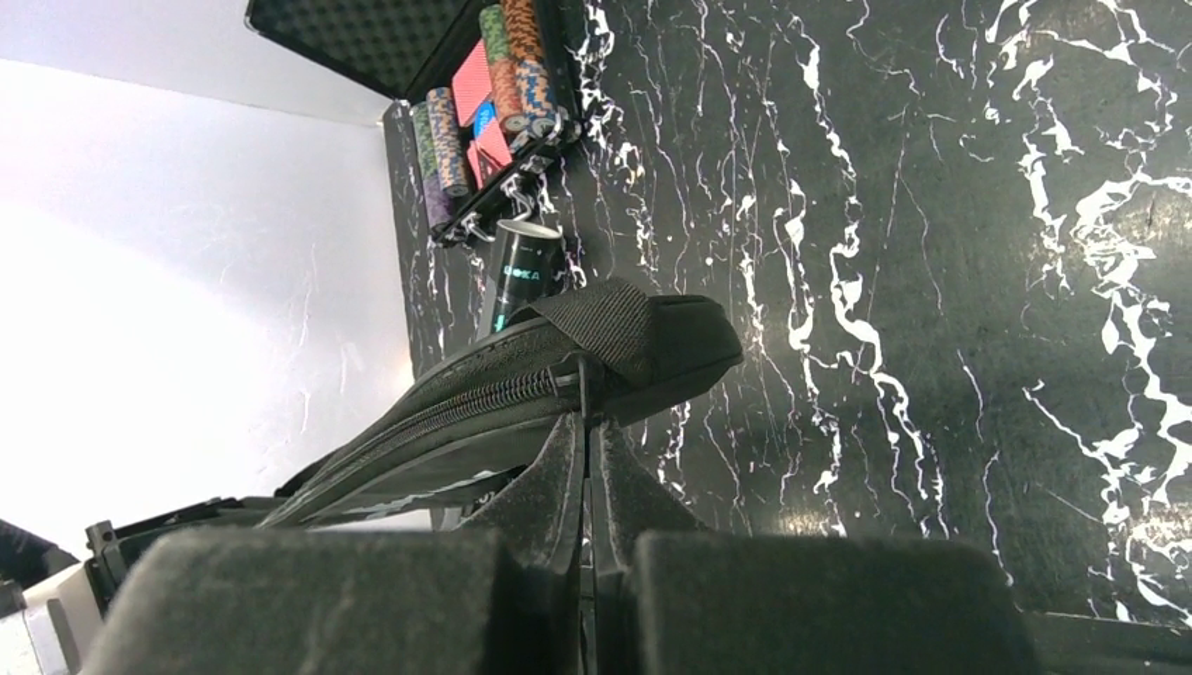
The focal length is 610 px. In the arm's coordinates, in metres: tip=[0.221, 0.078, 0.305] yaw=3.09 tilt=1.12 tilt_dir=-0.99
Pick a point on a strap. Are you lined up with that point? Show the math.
Strap: pixel (602, 315)
Spot straight below the gripper: (1000, 365)
Offset right in the picture ≈ -0.013 m
Offset up in the picture ≈ 0.026 m
Picture right, in the arm's axes = (cos(yaw), sin(yaw)) = (cos(3.09), sin(3.09)) = (-0.999, 0.052)
Picture up, in the arm's axes = (-sin(yaw), cos(yaw)) = (-0.052, -0.999)
Move = offset right * picture right + offset up * picture up = -0.013 * (-0.999, 0.052) + 0.026 * (-0.052, -0.999) = (0.012, -0.027) m
Goal = tip + move = (0.221, 0.078) + (0.012, -0.027) = (0.233, 0.051) m
Distance to move = sqrt(0.012^2 + (-0.027)^2) = 0.030 m
Lined up (within 0.02 m)? 0.030 >= 0.02, so no
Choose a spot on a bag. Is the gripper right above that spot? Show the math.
Bag: pixel (465, 428)
Spot straight below the gripper: (1000, 365)
Offset right in the picture ≈ -0.052 m
Offset up in the picture ≈ -0.008 m
Picture right, in the arm's axes = (cos(yaw), sin(yaw)) = (cos(3.09), sin(3.09)) = (-0.999, 0.052)
Picture up, in the arm's axes = (-sin(yaw), cos(yaw)) = (-0.052, -0.999)
Move = offset right * picture right + offset up * picture up = -0.052 * (-0.999, 0.052) + (-0.008) * (-0.052, -0.999) = (0.052, 0.005) m
Goal = tip + move = (0.221, 0.078) + (0.052, 0.005) = (0.273, 0.083) m
Distance to move = sqrt(0.052^2 + 0.005^2) = 0.052 m
Lined up (within 0.02 m)? 0.052 >= 0.02, so no
